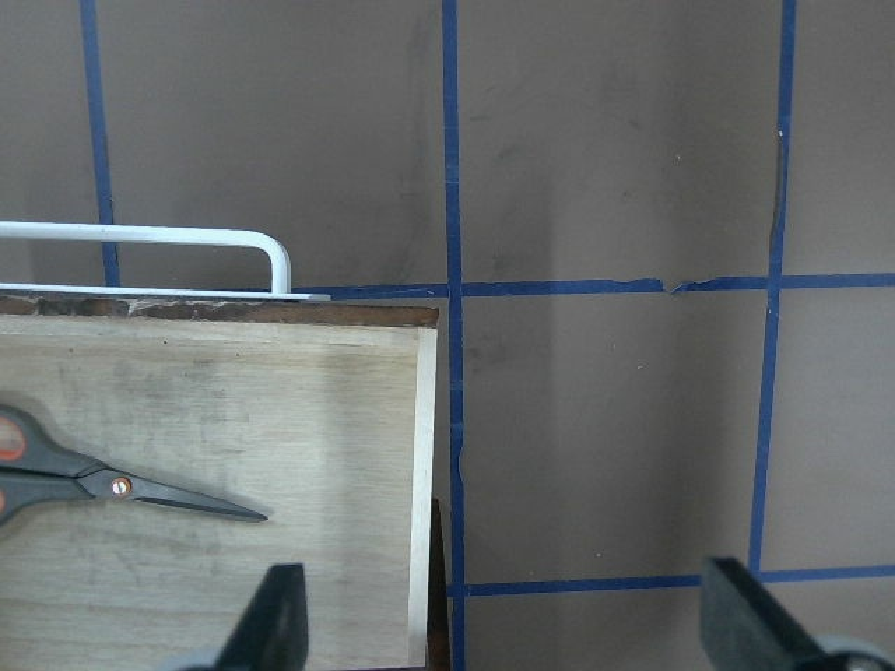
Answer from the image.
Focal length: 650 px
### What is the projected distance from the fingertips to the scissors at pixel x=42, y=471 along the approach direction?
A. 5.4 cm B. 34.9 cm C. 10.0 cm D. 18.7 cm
D

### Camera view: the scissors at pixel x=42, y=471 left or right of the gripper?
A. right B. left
B

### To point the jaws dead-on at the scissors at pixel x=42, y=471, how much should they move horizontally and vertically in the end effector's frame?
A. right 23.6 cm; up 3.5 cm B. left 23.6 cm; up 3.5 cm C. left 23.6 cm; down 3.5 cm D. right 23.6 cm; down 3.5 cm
C

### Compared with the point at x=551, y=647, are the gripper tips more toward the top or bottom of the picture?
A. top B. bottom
A

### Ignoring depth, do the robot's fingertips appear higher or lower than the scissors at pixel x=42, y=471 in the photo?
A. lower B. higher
A

